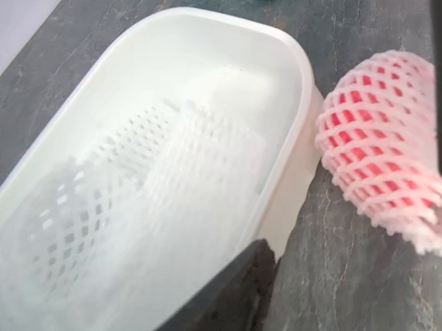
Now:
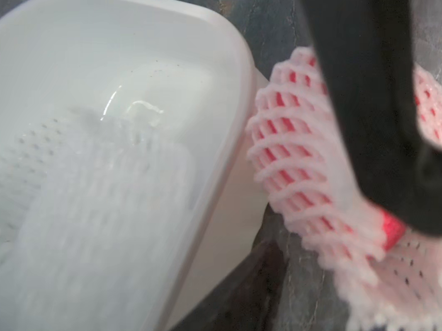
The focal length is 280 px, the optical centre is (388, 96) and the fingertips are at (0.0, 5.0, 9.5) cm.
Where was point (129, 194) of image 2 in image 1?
[226, 160]
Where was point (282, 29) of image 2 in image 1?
[324, 44]
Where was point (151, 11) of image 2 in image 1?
[235, 29]
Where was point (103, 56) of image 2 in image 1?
[190, 60]
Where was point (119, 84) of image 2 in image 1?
[199, 83]
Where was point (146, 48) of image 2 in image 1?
[222, 56]
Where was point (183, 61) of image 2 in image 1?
[249, 66]
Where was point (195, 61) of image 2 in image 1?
[262, 68]
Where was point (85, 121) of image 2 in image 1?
[191, 107]
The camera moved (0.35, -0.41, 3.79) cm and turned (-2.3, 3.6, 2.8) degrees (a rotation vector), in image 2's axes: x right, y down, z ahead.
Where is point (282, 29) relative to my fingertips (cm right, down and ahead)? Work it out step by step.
Same point in image 1: (324, 44)
Lens distortion: small
Without the rotation = (324, 44) rotated by (2.3, -3.6, -2.8) degrees = (302, 35)
Parallax in x = 302 − 282 = 20 px
Pixels from centre = 302 − 388 = -86 px
Depth = (focal length × move right − pixels from centre × move ahead) ÷ parallax = (280 × 0.35 − (-86) × 3.79) ÷ 20 = (98 − (-325.94)) ÷ 20 = 423.94 ÷ 20 = 21.2 cm
Right of the camera ≈ -8.0 cm
Down from the camera ≈ -4.8 cm
Offset = (right, down, depth) − fingertips = (-8.0, -4.8, 21.2) − (0.0, 5.0, 9.5) = (-8.0, -9.8, 11.7) cm
Is that point where the fingertips would close? no
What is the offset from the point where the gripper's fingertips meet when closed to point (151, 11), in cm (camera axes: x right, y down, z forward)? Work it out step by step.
Same point in image 1: (235, 29)
Lens distortion: small
Without the rotation = (235, 29) rotated by (2.3, -3.6, -2.8) degrees = (206, 23)
Parallax in x = 206 − 151 = 55 px
Pixels from centre = 206 − 388 = -182 px
Depth = (focal length × move right − pixels from centre × move ahead) ÷ parallax = (280 × 0.35 − (-182) × 3.79) ÷ 55 = (98 − (-689.78)) ÷ 55 = 787.78 ÷ 55 = 14.3 cm
Right of the camera ≈ -12.1 cm
Down from the camera ≈ -4.1 cm
Offset = (right, down, depth) − fingertips = (-12.1, -4.1, 14.3) − (0.0, 5.0, 9.5) = (-12.1, -9.1, 4.8) cm
Is that point where the fingertips would close? no
